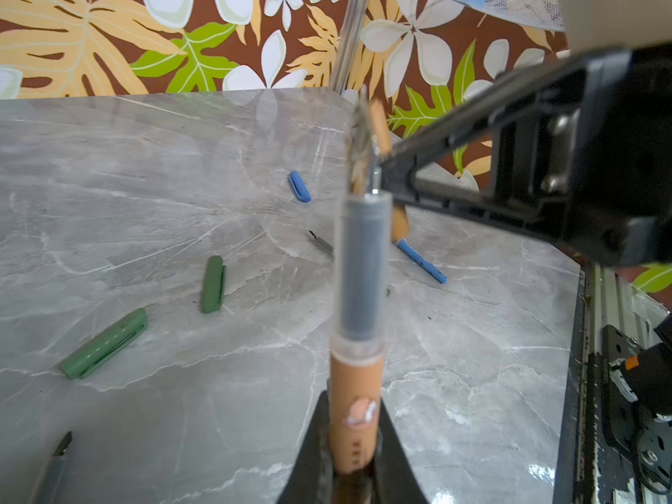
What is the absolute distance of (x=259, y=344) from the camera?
257mm

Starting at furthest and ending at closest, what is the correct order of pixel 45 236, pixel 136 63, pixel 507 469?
pixel 136 63 → pixel 45 236 → pixel 507 469

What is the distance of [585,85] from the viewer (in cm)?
9.0

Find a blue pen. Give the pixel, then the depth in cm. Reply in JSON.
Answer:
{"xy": [421, 261], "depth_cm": 38.5}

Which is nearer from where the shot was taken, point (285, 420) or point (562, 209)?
point (562, 209)

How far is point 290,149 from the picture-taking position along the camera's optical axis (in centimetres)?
48.8

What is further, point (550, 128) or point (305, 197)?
point (305, 197)

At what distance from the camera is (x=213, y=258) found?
0.291m

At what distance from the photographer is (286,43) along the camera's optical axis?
0.602 meters

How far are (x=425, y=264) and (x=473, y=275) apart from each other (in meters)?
0.087

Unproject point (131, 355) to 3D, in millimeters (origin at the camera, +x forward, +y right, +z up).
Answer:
(224, -156, -74)

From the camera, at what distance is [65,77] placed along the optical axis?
15.57 inches

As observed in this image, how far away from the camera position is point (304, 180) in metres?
0.441

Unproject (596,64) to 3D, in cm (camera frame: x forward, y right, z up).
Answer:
(8.8, 8.5, 5.7)

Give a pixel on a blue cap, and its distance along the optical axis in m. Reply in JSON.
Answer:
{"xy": [300, 186], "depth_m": 0.412}

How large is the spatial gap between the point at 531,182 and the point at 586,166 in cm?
1.7

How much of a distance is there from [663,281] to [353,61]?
806 mm

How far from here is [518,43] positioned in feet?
1.667

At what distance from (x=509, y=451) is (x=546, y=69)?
297 millimetres
